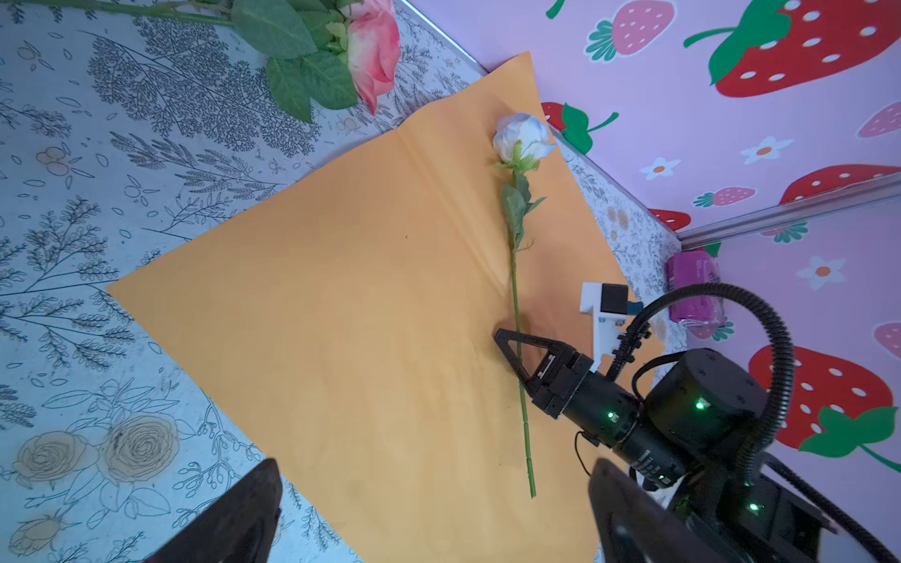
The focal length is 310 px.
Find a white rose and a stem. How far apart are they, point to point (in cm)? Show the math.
White rose: pixel (521, 130), depth ≈ 38.7 cm
Stem: pixel (696, 38), depth ≈ 39.2 cm
Gap across the image ≈ 24.5 cm
Depth gap = 39.2 − 38.7 = 0.5 cm
Distance = √(gap across the image² + depth gap²) = √(24.5² + 0.5²) = 24.5 cm
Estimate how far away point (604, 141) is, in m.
0.553
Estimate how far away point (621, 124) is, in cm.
51.8
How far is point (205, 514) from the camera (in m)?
0.072
